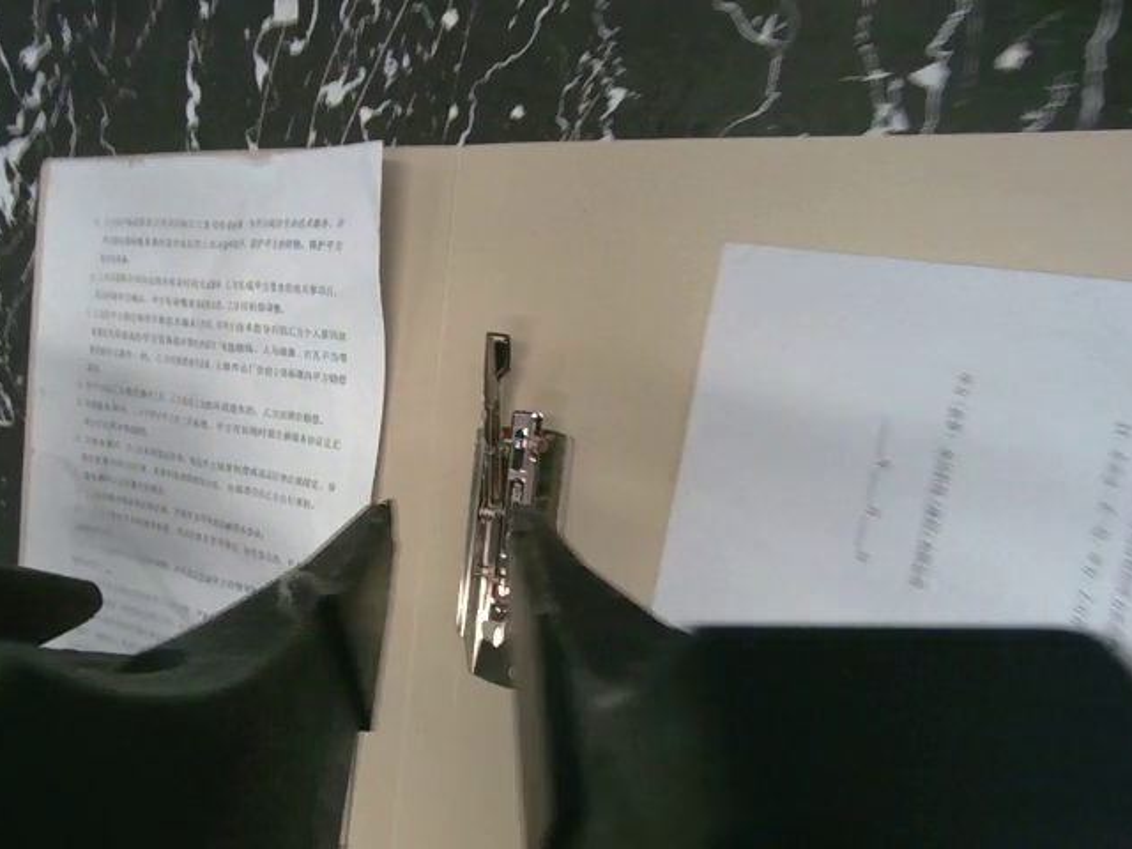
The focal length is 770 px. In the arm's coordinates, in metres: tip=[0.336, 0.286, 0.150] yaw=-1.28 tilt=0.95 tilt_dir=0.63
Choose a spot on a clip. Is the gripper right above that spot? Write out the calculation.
Clip: at (519, 450)
Going straight down, the gripper lands at: (621, 482)
Gap right in the image ≈ -0.037 m
Gap up in the image ≈ 0.012 m
Image right, in the arm's axes = (cos(yaw), sin(yaw)) = (cos(-1.28), sin(-1.28)) = (0.287, -0.958)
Image up, in the arm's axes = (-sin(yaw), cos(yaw)) = (0.958, 0.287)
Move = gap right × image right + gap up × image up = -0.037 × (0.287, -0.958) + 0.012 × (0.958, 0.287) = (0.001, 0.039) m
New position = tip + move = (0.336, 0.286) + (0.001, 0.039) = (0.337, 0.325) m
Distance to move = √(0.001² + 0.039²) = 0.039 m
Lined up (within 0.02 m)? 0.039 ≥ 0.02, so no
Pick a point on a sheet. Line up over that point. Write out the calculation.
Sheet: at (206, 322)
Going straight down, the gripper lands at: (621, 482)
Gap right in the image ≈ -0.186 m
Gap up in the image ≈ 0.069 m
Image right, in the arm's axes = (cos(yaw), sin(yaw)) = (cos(-1.28), sin(-1.28)) = (0.287, -0.958)
Image up, in the arm's axes = (-sin(yaw), cos(yaw)) = (0.958, 0.287)
Move = gap right × image right + gap up × image up = -0.186 × (0.287, -0.958) + 0.069 × (0.958, 0.287) = (0.013, 0.198) m
New position = tip + move = (0.336, 0.286) + (0.013, 0.198) = (0.349, 0.484) m
Distance to move = √(0.013² + 0.198²) = 0.198 m
Already lined up (within 0.02 m)? 0.198 ≥ 0.02, so no
